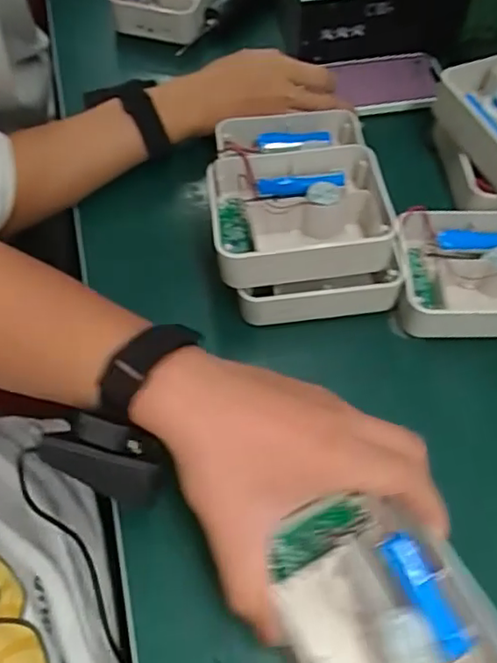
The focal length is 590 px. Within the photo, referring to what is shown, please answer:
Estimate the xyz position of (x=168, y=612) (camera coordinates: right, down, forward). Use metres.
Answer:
(-0.047, 0.165, 0.369)

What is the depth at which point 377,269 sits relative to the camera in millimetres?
426

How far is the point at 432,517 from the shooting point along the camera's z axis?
13.50 inches

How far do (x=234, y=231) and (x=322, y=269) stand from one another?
2.87 inches

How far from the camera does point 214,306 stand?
2.107 feet

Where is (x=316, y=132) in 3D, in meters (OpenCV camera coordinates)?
(0.063, -0.183, 0.526)

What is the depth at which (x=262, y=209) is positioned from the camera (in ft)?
1.404

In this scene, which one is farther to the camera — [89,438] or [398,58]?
[398,58]

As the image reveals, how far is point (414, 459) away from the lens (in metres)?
0.336

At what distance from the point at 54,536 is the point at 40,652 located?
7.6cm

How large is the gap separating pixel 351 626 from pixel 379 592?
0.130 feet

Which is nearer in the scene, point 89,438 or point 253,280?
point 89,438

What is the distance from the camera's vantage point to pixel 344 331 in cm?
54.7

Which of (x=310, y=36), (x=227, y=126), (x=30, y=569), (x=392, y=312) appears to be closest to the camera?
(x=30, y=569)

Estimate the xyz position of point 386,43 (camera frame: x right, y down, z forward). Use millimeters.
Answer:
(147, -307, 598)

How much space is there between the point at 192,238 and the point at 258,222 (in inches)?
6.38

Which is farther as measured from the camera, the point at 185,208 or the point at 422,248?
the point at 185,208

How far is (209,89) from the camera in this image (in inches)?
20.89

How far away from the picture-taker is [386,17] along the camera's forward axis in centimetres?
57.5

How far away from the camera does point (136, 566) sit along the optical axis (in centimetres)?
37.4

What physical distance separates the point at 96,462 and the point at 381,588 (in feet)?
0.591

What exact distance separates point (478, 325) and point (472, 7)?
14.56 inches

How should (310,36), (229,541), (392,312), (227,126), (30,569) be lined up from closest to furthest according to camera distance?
(229,541)
(30,569)
(392,312)
(227,126)
(310,36)
